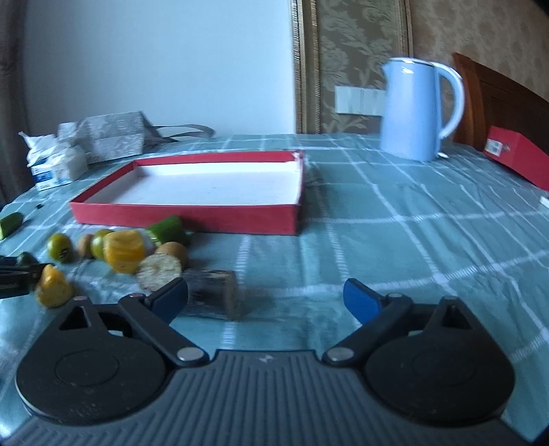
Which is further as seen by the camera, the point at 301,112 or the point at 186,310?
the point at 301,112

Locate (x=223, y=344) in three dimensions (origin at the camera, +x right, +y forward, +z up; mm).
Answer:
(-26, 149, -81)

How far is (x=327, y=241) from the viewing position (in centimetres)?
24.8

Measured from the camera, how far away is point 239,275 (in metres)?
0.209

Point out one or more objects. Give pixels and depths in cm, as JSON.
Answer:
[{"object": "checked teal cloth", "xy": [412, 240], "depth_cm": 23.8}, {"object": "root chunk", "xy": [214, 295], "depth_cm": 15.7}]

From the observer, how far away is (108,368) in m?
0.044

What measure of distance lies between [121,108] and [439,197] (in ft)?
3.308

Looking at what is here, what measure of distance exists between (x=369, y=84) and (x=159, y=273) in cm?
81.2

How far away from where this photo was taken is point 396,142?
0.504m

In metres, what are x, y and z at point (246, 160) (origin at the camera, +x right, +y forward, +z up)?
(-0.030, 0.422, 0.098)

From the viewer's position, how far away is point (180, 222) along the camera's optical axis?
0.241 meters

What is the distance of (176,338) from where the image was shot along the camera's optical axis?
0.063 meters

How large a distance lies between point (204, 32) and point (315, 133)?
1.690ft

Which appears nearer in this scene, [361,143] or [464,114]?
[361,143]

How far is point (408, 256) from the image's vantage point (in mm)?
218

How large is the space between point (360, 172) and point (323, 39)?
50.9cm

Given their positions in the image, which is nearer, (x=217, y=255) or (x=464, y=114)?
(x=217, y=255)

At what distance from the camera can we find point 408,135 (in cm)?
47.8
